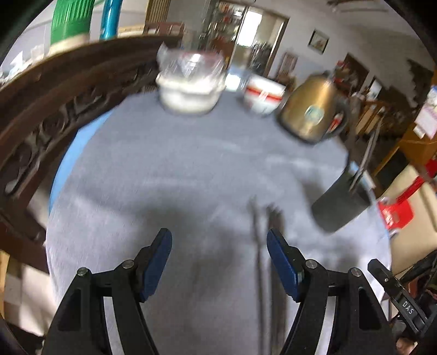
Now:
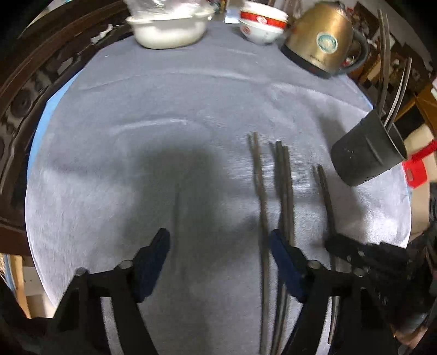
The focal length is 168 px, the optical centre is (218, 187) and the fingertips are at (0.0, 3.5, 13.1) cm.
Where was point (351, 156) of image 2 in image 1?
[327, 210]
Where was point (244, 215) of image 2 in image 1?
[244, 253]
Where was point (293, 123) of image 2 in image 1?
[282, 189]
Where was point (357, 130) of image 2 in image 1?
[330, 191]
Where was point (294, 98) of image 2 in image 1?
[284, 169]
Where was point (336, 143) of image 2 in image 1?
[315, 202]
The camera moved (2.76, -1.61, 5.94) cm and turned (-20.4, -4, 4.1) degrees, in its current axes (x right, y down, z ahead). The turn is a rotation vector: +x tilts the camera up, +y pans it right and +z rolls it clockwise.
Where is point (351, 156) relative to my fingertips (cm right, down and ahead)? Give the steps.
Match in image 1: (327, 210)
Lens distortion: too large to triangulate
Estimated depth ≈ 15.0 cm
Right of the camera ≈ 15.8 cm
Down from the camera ≈ -3.7 cm
From the fingertips = (right, down, depth) - fingertips = (15.8, -3.7, 15.0) - (0.0, 3.5, 13.1) = (15.8, -7.2, 1.9) cm
Would the fingertips close on that exact spot? no
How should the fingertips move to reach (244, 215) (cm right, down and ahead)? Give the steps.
Match in image 1: (244, 253)
Lens distortion: too large to triangulate
Estimated depth ≈ 14.6 cm
Right of the camera = (x - centre x) · depth / focal length = (244 - 218) · 14.6 / 168 = 2.3 cm
Down from the camera = (y - centre y) · depth / focal length = (215 - 187) · 14.6 / 168 = 2.4 cm
From the fingertips = (right, down, depth) - fingertips = (2.3, 2.4, 14.6) - (0.0, 3.5, 13.1) = (2.3, -1.1, 1.5) cm
Would the fingertips close on that exact spot? no
